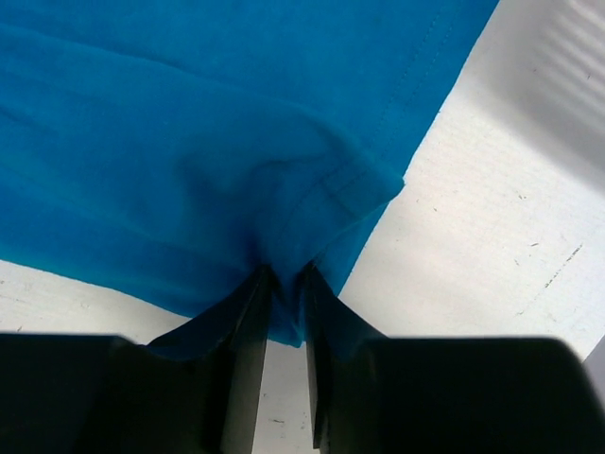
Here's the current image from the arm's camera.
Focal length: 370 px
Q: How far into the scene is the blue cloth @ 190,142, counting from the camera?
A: The z-distance from the camera to the blue cloth @ 190,142 is 12.8 cm.
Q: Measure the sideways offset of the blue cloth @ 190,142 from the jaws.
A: The arm's lateral step to align the jaws with the blue cloth @ 190,142 is 3.3 cm to the left.
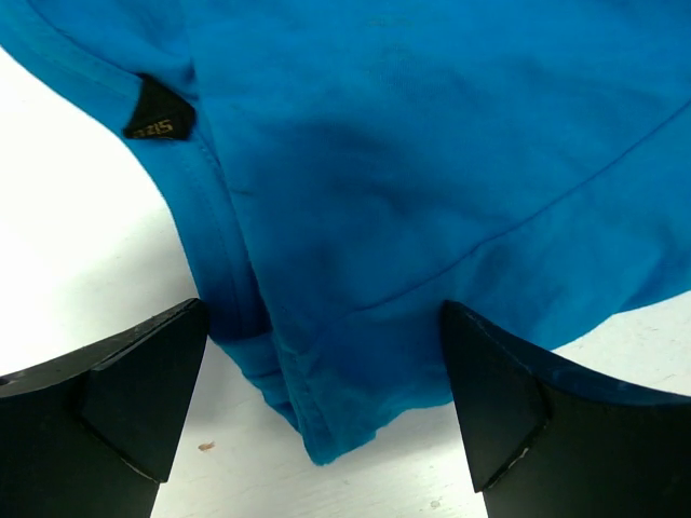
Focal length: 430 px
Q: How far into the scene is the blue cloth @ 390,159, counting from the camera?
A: The z-distance from the camera to the blue cloth @ 390,159 is 12.9 cm.
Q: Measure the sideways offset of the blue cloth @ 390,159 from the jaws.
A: The arm's lateral step to align the jaws with the blue cloth @ 390,159 is 2.1 cm to the right.
